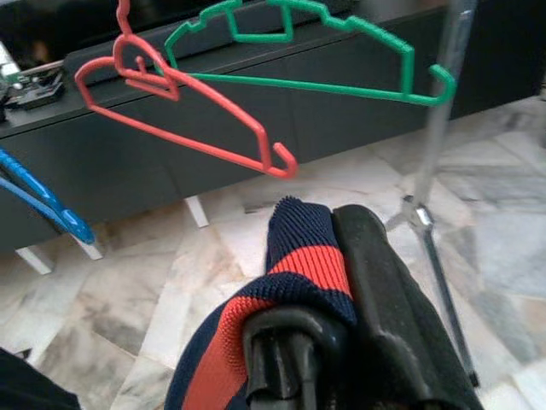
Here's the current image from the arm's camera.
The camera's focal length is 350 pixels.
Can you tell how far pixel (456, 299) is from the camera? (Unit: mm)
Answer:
About 864 mm.
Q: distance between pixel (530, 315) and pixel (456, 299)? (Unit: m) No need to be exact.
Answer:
About 0.15 m.
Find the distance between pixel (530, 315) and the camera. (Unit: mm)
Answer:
About 799 mm.
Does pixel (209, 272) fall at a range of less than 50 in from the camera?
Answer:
Yes.
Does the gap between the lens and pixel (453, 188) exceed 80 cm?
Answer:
Yes.
